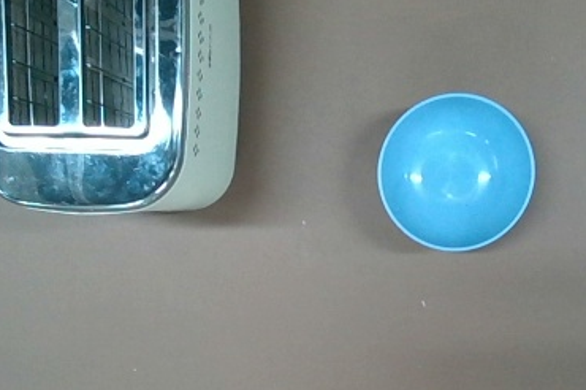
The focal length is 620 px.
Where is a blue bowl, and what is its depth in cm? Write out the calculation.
Pixel: (455, 172)
Opposite edges: (401, 228), (513, 116)
Size in pixels = √((513 − 401)² + (228 − 116)²) = 158 px
True size ≈ 13.7 cm
Distance = focal length × true size / size in pixels = 620 × 13.7 / 158 = 53.8 cm
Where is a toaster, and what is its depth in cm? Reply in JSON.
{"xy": [100, 2], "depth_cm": 43.3}
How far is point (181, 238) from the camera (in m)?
0.603
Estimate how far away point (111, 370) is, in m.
0.624
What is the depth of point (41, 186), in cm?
42.4
